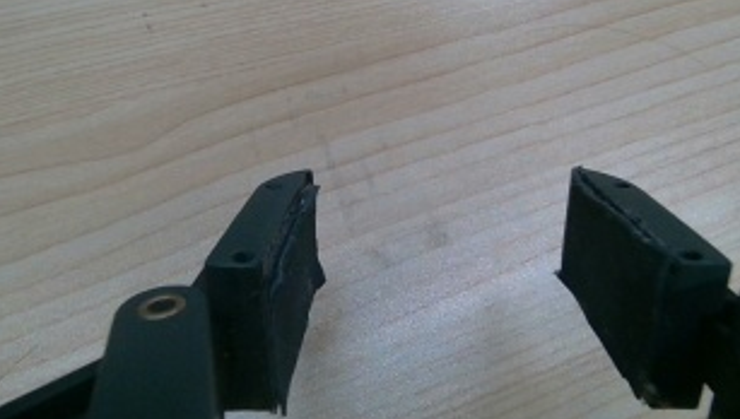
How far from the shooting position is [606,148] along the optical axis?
0.15 meters

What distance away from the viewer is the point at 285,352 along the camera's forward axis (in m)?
0.08

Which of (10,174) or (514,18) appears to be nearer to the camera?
(10,174)

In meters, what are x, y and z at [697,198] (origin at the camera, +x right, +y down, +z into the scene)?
(0.094, -0.003, 0.146)

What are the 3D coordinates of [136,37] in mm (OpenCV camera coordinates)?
(-75, -55, 167)

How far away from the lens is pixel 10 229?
14.1 cm

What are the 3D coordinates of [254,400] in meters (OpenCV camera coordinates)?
(-0.017, 0.028, 0.078)

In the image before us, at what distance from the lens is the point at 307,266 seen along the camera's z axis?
0.10 m

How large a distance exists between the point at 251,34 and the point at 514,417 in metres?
0.14

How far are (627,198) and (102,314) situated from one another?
12.1 centimetres

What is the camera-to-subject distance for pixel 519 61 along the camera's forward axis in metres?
0.17

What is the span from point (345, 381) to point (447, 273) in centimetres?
3.7

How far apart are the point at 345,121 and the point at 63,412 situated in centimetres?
10.7

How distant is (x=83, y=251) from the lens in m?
0.14

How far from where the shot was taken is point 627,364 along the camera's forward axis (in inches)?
3.17

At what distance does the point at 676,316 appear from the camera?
0.07 metres

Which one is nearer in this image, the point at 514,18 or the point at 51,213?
the point at 51,213

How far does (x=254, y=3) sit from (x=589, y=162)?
0.391ft

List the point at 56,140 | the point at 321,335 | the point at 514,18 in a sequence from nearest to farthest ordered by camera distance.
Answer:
the point at 321,335
the point at 56,140
the point at 514,18

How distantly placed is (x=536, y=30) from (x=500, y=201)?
66 millimetres

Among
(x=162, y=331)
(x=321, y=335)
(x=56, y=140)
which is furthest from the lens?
(x=56, y=140)

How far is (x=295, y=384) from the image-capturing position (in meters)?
0.12
